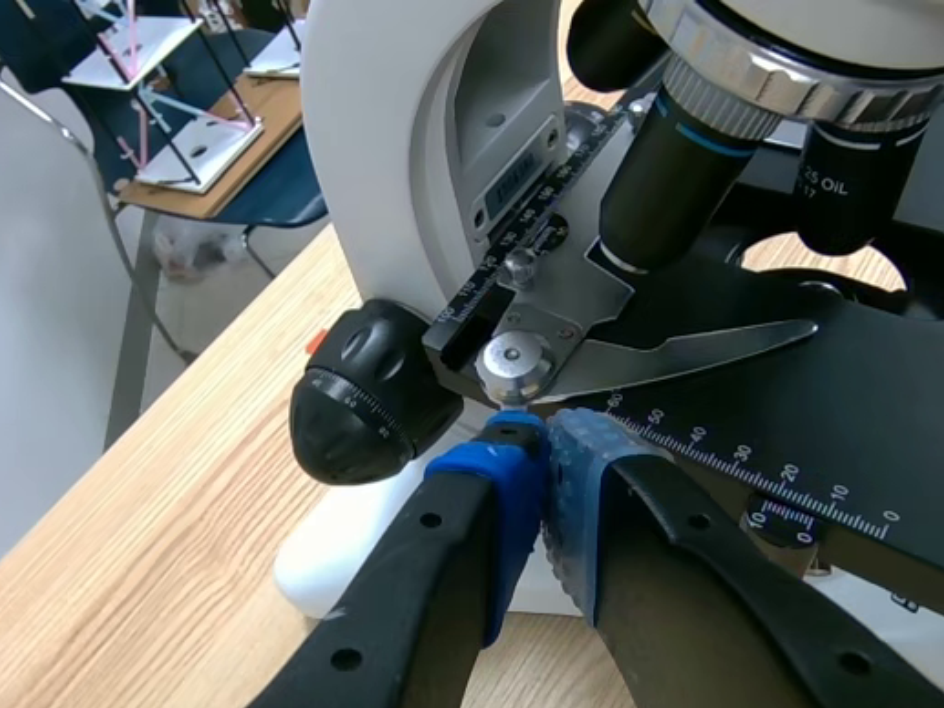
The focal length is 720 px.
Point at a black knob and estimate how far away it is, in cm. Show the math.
Pixel: (369, 406)
Edge pixels: (318, 350), (420, 452)
Apparent size = sqrt((420 - 318)^2 + (452 - 350)^2) = 144 px
Physical size: about 4.7 cm
Distance from the camera = focal length * physical size / apparent size = 720 * 4.7 / 144 = 23.5 cm
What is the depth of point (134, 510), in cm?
40.4
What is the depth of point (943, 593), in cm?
13.2
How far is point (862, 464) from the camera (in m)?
0.14
